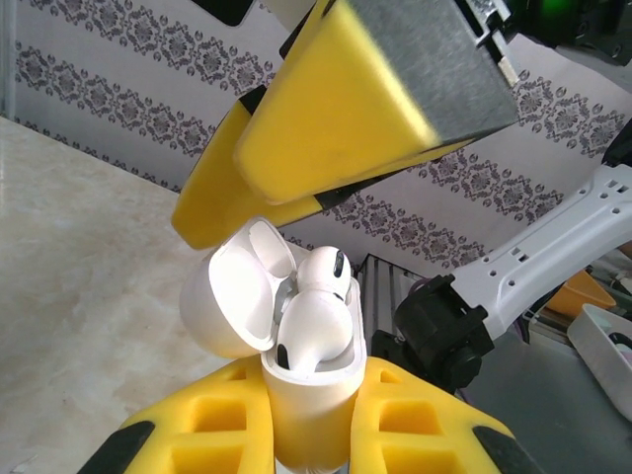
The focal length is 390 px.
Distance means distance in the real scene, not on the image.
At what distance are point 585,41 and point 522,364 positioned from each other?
0.546m

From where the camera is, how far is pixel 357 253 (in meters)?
0.724

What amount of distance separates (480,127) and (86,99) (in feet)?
2.518

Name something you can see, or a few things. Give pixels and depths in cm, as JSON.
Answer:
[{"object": "charging case", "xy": [311, 395], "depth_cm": 7.0}]

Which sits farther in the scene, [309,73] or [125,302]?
[125,302]

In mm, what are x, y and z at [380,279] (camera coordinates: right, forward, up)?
(121, 658, -67)

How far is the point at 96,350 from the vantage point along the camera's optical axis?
1.156 ft

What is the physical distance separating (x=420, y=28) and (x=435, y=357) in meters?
0.321

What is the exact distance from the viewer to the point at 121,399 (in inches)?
12.73

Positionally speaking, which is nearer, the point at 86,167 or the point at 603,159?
the point at 603,159

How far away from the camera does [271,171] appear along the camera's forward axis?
0.274 feet

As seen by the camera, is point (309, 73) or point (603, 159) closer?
point (309, 73)

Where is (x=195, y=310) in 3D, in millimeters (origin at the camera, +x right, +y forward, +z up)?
(-21, 72, -13)

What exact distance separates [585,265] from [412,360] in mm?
185

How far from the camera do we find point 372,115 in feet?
0.255

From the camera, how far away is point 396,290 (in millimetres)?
648

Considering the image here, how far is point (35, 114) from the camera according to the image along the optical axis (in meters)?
0.708

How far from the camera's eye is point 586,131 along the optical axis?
57.9 centimetres
